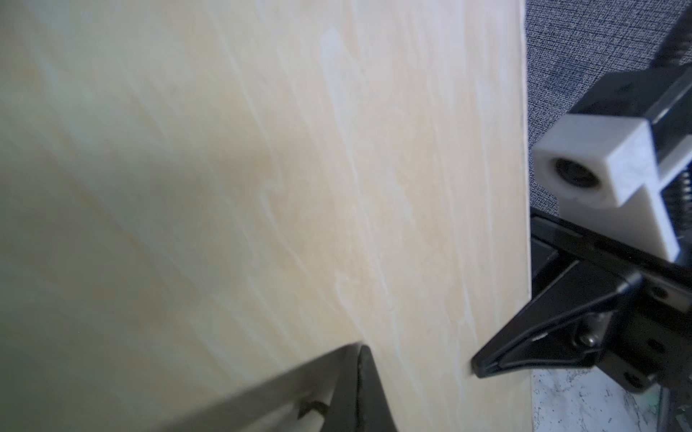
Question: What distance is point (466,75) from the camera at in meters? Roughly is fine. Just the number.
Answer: 0.07

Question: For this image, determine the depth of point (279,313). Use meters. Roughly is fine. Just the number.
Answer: 0.07

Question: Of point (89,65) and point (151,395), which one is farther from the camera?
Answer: point (151,395)

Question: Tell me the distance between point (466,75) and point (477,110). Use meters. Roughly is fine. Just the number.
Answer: 0.01

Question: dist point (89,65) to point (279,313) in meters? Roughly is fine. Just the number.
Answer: 0.06

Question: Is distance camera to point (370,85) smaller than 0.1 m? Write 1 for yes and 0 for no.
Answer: 1

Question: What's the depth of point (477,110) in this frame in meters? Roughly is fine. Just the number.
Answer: 0.08

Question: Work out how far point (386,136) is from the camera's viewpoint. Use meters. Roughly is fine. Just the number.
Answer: 0.07

